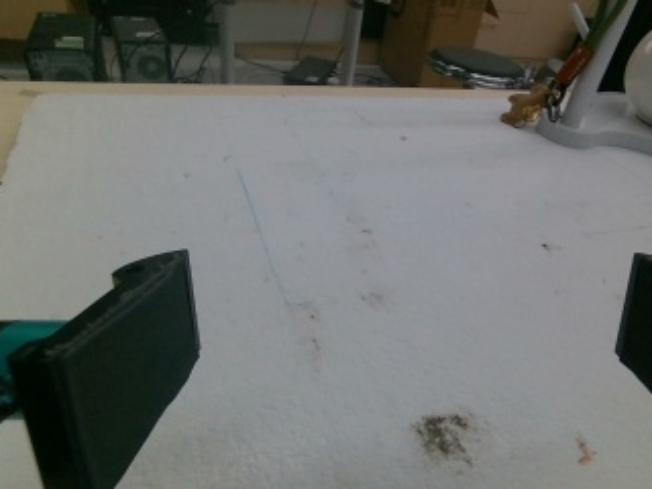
Of the spot at (x=265, y=451) and the spot at (x=351, y=267), the shallower in depth is the spot at (x=265, y=451).
From the viewpoint, the spot at (x=555, y=231) is farther than the spot at (x=408, y=365) by approximately 10 centimeters.
Out of the spot at (x=404, y=412) and the spot at (x=375, y=23), closest to the camera is the spot at (x=404, y=412).
